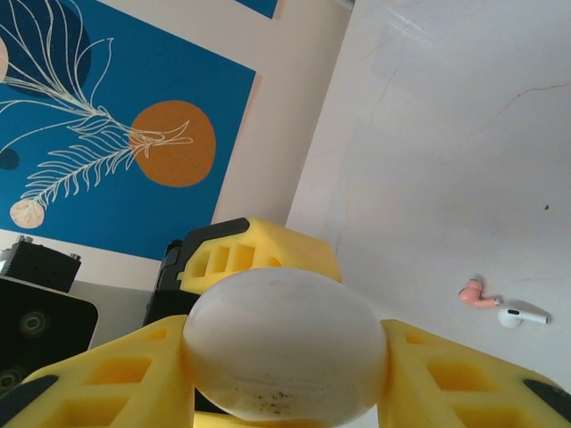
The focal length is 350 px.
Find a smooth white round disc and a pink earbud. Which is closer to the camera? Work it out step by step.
Smooth white round disc: pixel (284, 345), depth ≈ 7.3 cm
Pink earbud: pixel (470, 294), depth ≈ 29.5 cm
Comparison: 7.3 < 29.5
Closer: smooth white round disc
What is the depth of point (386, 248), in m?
0.417
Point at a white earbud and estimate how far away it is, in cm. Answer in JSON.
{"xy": [510, 316], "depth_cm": 26.2}
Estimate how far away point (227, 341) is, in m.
0.074
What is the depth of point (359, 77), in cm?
58.1
